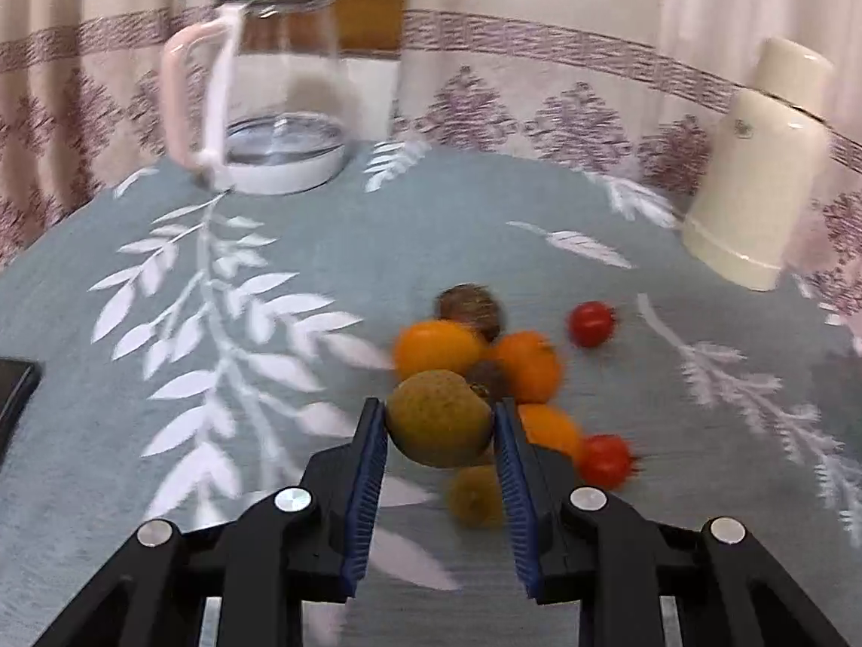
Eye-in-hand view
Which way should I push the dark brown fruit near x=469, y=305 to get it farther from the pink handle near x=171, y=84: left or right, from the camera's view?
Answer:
right
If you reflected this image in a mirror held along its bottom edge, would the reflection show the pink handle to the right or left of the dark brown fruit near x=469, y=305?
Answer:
left
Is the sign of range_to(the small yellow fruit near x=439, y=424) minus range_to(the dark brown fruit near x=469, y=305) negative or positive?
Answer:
negative
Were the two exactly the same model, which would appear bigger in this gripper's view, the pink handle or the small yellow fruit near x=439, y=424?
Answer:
the small yellow fruit
